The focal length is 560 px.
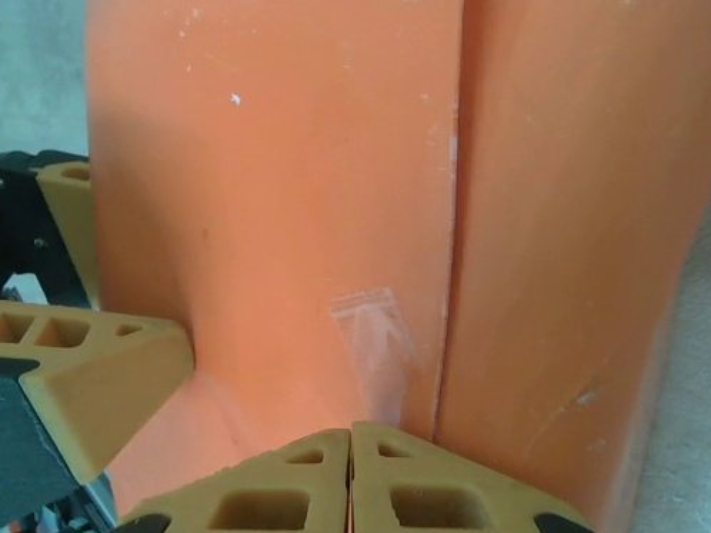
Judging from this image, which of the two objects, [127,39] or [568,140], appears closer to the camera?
[568,140]

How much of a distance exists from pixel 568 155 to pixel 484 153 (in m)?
0.01

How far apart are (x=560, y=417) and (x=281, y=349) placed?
0.06m

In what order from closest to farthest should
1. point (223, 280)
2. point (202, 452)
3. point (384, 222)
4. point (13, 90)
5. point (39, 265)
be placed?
1. point (384, 222)
2. point (223, 280)
3. point (202, 452)
4. point (39, 265)
5. point (13, 90)

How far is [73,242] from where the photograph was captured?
0.21 meters

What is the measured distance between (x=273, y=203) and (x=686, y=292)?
90mm

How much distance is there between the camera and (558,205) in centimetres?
7.5

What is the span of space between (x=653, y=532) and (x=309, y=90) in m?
0.13

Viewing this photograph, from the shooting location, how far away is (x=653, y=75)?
6.7cm

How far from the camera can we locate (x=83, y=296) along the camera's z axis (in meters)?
0.22

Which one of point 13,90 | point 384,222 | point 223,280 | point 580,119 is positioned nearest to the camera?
point 580,119

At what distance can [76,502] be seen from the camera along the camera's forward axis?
459mm

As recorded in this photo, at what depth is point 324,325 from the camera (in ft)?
0.36

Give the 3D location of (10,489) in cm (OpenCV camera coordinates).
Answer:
(-8.1, 5.2, 13.1)

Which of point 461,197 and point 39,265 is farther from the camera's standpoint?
point 39,265

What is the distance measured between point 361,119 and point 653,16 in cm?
4.3

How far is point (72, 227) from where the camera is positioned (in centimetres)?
20.3

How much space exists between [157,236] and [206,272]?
0.073 ft

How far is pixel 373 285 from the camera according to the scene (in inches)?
3.82

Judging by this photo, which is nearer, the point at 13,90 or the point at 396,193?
the point at 396,193

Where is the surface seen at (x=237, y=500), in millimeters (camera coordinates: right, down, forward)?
(-15, 30, 73)

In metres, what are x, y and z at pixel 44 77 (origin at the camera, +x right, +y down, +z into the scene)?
(-0.233, -0.141, 0.412)

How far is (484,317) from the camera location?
83 mm
